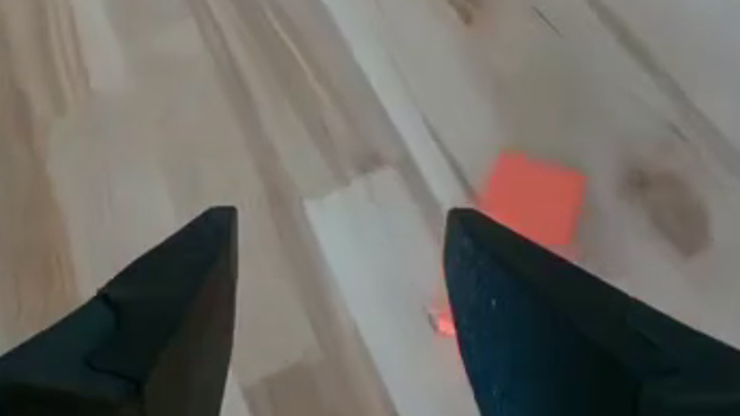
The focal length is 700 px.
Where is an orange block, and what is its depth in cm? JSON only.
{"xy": [530, 198], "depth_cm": 22.4}
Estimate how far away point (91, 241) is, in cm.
26.8
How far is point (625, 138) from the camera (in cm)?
24.0
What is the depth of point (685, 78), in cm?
24.5
